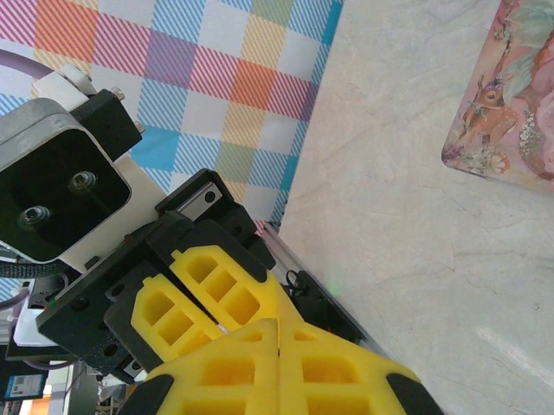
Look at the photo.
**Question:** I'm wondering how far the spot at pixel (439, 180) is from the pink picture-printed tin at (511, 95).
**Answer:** 0.161 m

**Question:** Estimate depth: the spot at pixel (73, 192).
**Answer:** Around 0.112 m.

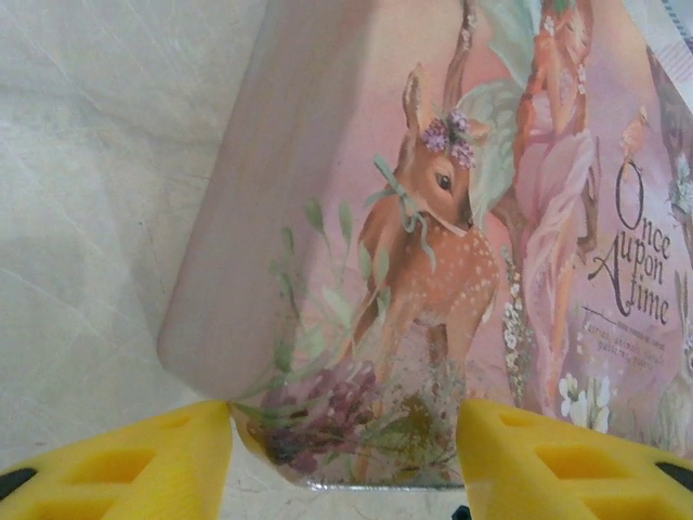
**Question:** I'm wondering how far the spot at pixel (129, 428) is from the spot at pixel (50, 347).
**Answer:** 0.067 m

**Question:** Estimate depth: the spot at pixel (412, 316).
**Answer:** Around 0.090 m.

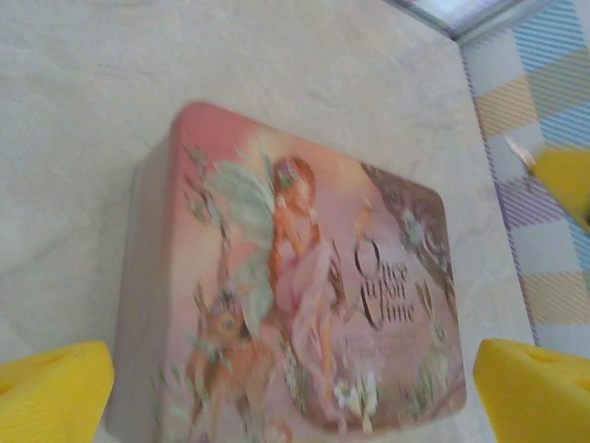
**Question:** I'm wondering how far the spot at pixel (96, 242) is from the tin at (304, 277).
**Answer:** 0.128 m

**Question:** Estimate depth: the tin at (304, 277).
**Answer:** Around 0.203 m.

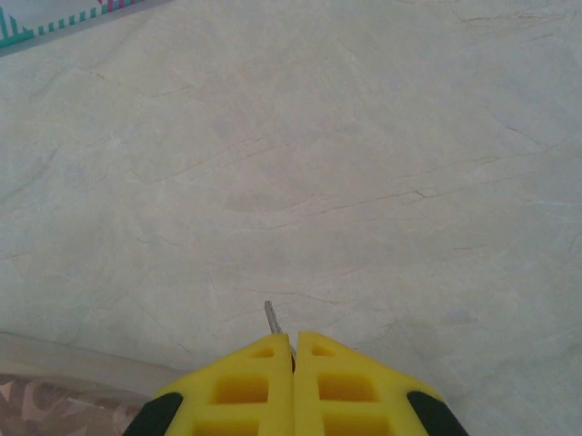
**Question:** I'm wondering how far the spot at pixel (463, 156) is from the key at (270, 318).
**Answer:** 0.125 m

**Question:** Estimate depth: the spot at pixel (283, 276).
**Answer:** Around 0.184 m.

